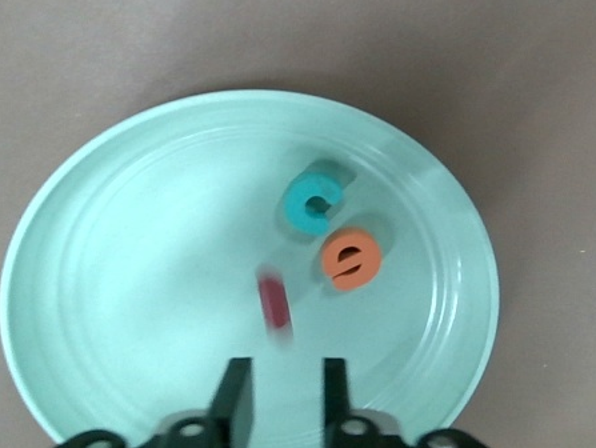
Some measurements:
depth of the spot at 194,443
Answer:
About 11.6cm
What is the distance between the camera and the spot at 420,160?
Answer:
About 18.7cm
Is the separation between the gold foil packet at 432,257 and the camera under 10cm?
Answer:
Not in view
I want to know how far the green plate at 128,254 is from the camera.
Answer:
About 21.2cm
